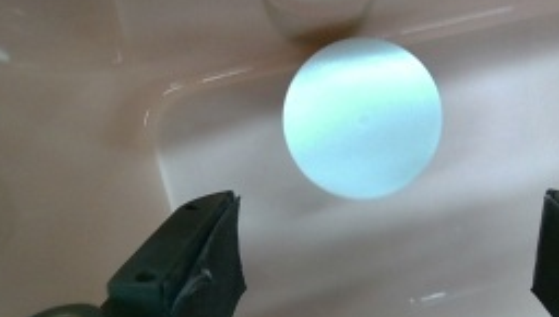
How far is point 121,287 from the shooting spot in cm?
7.0

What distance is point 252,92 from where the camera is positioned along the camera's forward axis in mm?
171

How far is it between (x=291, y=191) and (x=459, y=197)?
6.3 centimetres

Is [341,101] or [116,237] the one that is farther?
[116,237]

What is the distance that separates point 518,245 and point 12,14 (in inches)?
7.71

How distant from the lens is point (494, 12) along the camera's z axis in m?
0.164

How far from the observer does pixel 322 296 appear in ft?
0.582

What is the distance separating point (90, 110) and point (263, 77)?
0.060 metres

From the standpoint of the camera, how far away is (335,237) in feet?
0.573

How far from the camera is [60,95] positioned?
0.567 ft

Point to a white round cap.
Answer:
[363,119]

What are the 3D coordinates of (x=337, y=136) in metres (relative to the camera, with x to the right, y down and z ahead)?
(0.015, -0.005, 0.117)

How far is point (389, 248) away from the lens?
174 millimetres

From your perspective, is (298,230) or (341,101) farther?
(298,230)

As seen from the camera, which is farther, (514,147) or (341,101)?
(514,147)

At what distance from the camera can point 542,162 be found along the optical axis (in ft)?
0.553

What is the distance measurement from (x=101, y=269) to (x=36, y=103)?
0.061 metres

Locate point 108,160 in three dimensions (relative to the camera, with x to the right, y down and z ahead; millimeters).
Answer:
(-59, 1, 174)
